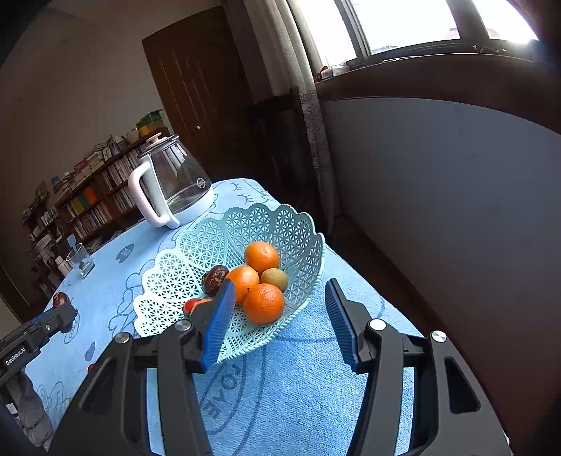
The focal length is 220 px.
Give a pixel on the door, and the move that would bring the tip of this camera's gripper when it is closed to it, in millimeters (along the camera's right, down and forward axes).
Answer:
(196, 81), offset (-724, -1361, 1358)

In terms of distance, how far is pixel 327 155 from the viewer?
1098 millimetres

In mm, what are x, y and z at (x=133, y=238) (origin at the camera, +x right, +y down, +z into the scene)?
(-387, 24, 483)

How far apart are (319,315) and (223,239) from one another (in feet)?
0.569

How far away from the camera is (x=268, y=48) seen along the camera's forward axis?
890 mm

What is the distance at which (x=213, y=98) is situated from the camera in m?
1.609

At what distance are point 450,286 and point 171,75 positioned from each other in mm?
2366

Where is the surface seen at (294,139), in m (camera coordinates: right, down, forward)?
(0.094, -0.520, 1.158)

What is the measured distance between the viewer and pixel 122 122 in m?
1.442

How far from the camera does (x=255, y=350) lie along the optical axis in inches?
6.76

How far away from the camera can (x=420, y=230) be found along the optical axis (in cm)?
62.4

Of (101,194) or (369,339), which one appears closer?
(369,339)

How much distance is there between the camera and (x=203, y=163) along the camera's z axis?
1894 millimetres

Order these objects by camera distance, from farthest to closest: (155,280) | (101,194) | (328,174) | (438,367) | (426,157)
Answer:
(101,194) > (328,174) > (426,157) > (155,280) > (438,367)

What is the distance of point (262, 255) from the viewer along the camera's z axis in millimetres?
231

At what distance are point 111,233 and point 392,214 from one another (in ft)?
8.334

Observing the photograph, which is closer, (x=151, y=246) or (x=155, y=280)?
(x=155, y=280)

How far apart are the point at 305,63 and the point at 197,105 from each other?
1194 mm
